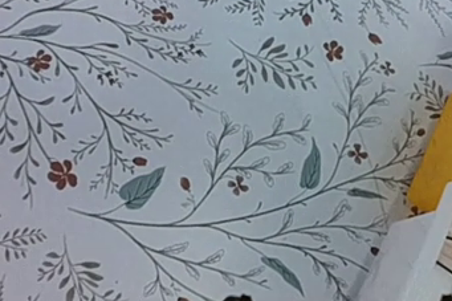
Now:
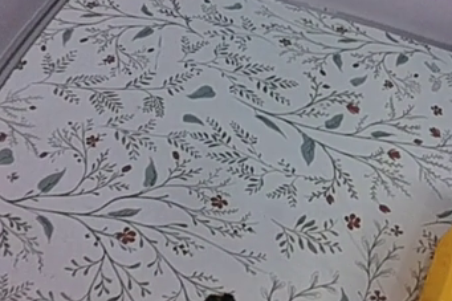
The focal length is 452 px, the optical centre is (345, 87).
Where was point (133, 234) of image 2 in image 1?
[48, 58]
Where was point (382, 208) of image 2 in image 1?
[372, 38]
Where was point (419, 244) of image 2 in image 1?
[413, 89]
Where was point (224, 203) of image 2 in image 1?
[169, 17]
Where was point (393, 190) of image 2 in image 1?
[386, 16]
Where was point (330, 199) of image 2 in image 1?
[307, 19]
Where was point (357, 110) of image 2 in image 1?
out of view
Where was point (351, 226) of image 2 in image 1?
[332, 56]
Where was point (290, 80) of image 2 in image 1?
out of view
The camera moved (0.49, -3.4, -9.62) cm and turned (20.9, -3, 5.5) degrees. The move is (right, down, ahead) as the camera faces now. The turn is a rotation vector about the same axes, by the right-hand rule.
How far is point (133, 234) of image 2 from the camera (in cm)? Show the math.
Same point in image 1: (48, 58)
Lens distortion: too large to triangulate
Estimated depth ≈ 34.0 cm
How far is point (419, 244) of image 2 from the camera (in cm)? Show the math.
Same point in image 1: (413, 89)
Lens distortion: too large to triangulate
Estimated depth ≈ 42.5 cm
